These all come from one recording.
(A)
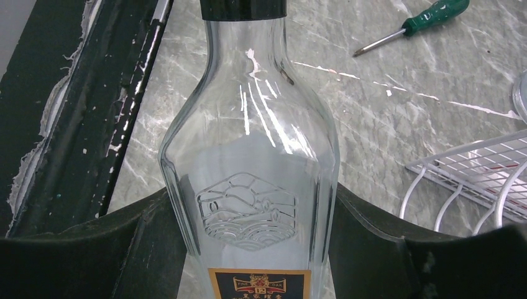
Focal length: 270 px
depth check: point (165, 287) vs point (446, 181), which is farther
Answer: Of the pair point (165, 287) and point (446, 181), the one farther out is point (446, 181).
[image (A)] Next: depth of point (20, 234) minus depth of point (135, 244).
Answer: Compared with point (135, 244), point (20, 234) is farther from the lens by 13.8cm.
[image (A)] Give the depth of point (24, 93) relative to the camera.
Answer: Relative to the camera, point (24, 93) sits at a depth of 24.3cm.
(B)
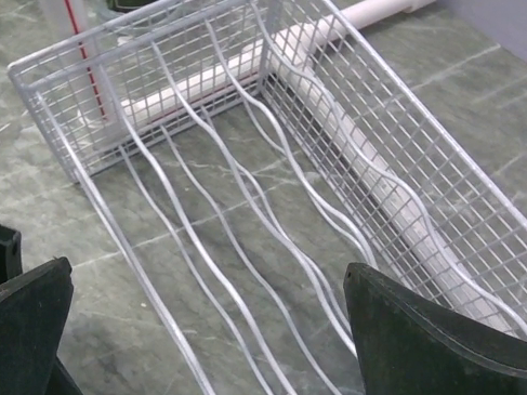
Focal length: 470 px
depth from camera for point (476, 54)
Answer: The z-distance from the camera to point (476, 54) is 51.9cm.
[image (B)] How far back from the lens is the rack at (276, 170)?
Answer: Judging by eye, the rack at (276, 170) is 42.8cm from the camera.
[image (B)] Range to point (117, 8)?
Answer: Point (117, 8) lies at roughly 43.6cm from the camera.
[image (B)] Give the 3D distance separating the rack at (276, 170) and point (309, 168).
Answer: The rack at (276, 170) and point (309, 168) sit about 3.0cm from each other.
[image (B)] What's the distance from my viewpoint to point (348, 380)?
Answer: Relative to the camera, point (348, 380) sits at a depth of 35.7cm.
